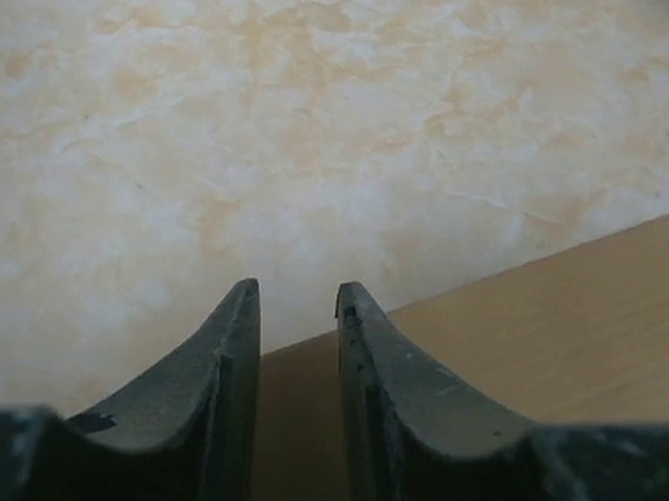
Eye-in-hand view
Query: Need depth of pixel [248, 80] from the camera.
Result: 15.7 in.
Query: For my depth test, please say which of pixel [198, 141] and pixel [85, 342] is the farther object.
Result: Pixel [198, 141].
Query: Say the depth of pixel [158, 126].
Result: 15.0 in.
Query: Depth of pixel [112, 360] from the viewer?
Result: 12.9 in.
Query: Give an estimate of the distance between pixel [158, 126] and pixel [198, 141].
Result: 1.0 in.
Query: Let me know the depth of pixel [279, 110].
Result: 15.5 in.
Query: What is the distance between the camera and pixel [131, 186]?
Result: 14.3 in.
